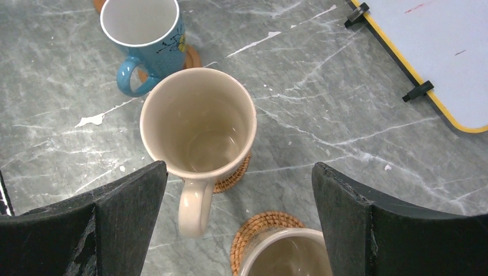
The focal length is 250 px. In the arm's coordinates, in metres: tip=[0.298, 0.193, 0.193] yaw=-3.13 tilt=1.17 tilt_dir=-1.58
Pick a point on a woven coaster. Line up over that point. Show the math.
Woven coaster: at (228, 183)
Where the gripper would land: (236, 192)
Gap right in the picture: about -0.011 m
Gap up in the picture: about 0.011 m
Picture right, in the arm's axes = (cos(yaw), sin(yaw)) = (cos(-3.13), sin(-3.13)) = (-1.000, -0.012)
Picture up, in the arm's axes = (-sin(yaw), cos(yaw)) = (0.012, -1.000)
Move = gap right * picture right + gap up * picture up = -0.011 * (-1.000, -0.012) + 0.011 * (0.012, -1.000) = (0.011, -0.011) m
Target = tip + move = (0.298, 0.193) + (0.011, -0.011) = (0.309, 0.182) m
Length of the move = sqrt(0.011^2 + (-0.011)^2) = 0.016 m
Lined up before moving (within 0.02 m)? 0.016 < 0.02, so yes
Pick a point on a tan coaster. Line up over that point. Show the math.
Tan coaster: at (192, 61)
Where the gripper would land: (236, 192)
Gap right in the picture: about -0.068 m
Gap up in the picture: about 0.188 m
Picture right, in the arm's axes = (cos(yaw), sin(yaw)) = (cos(-3.13), sin(-3.13)) = (-1.000, -0.012)
Picture up, in the arm's axes = (-sin(yaw), cos(yaw)) = (0.012, -1.000)
Move = gap right * picture right + gap up * picture up = -0.068 * (-1.000, -0.012) + 0.188 * (0.012, -1.000) = (0.070, -0.187) m
Target = tip + move = (0.298, 0.193) + (0.070, -0.187) = (0.368, 0.006) m
Length of the move = sqrt(0.070^2 + (-0.187)^2) = 0.200 m
Lined up before moving (within 0.02 m)? 0.200 >= 0.02, so no
